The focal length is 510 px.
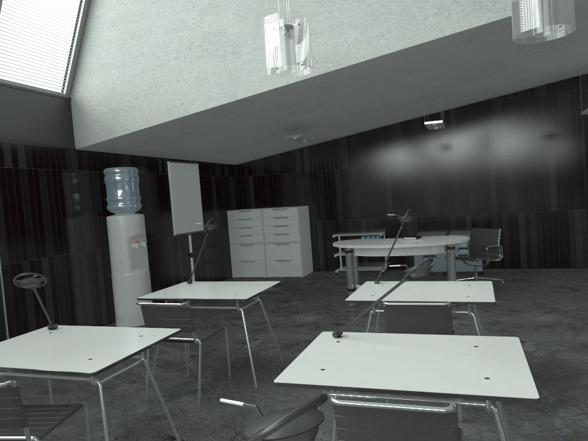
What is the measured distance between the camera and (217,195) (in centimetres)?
857

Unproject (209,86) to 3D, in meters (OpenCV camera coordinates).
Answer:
(-0.82, -1.31, 4.96)

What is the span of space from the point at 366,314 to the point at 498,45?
9.96 ft

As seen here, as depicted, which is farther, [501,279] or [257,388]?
[501,279]

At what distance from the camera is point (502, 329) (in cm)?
467

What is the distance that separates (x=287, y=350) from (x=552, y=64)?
15.8 ft

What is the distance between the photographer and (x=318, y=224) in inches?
349

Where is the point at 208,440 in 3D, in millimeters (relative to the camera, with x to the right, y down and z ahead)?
(-483, 1248, 2885)

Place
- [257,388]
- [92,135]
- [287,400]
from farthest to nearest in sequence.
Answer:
[92,135] > [257,388] > [287,400]

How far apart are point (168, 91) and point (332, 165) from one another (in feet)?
13.5

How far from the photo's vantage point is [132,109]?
524 centimetres

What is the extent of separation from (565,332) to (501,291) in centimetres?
186

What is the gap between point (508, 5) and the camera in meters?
4.10

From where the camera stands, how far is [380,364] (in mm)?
2013

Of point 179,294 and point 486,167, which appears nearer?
point 179,294

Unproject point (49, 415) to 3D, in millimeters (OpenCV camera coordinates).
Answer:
(-1120, 893, 2333)

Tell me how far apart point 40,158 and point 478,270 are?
5.96 meters

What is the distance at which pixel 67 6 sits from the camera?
203 inches

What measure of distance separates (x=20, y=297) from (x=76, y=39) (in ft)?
8.82

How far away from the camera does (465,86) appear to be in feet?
21.5

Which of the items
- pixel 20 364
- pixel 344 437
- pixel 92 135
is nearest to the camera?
pixel 344 437

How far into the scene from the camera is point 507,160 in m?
7.84

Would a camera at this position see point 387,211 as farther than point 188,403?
Yes
